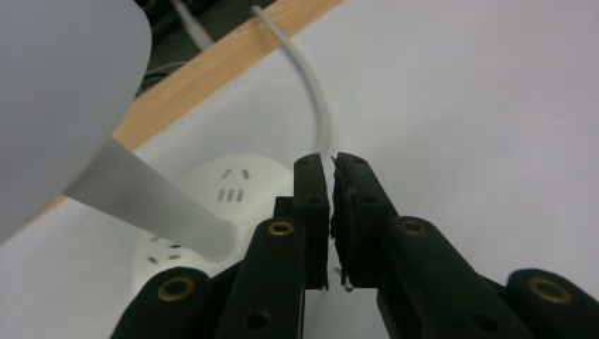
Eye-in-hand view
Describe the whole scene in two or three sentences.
A black two-fingered gripper reaches in from the bottom of the view, with its fingers close together. To its left is a white object that looks like a lamp, with a large rounded top, a post and a round base with slots in it, standing on a white surface. A pale cable runs from behind the gripper fingers over the surface's wooden edge, with more cables in the dark area beyond.
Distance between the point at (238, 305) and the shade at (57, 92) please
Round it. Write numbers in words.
Five centimetres
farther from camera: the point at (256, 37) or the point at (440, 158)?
The point at (256, 37)
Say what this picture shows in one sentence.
A black gripper is held above a white surface, next to a white lamp-like object with a slotted round base and a pale cable.
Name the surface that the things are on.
A white tabletop with a wooden edge
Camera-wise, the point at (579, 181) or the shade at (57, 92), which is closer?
The shade at (57, 92)
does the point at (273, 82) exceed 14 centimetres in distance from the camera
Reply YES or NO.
YES
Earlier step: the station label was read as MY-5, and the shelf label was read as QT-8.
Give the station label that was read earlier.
The station label was read as MY-5.
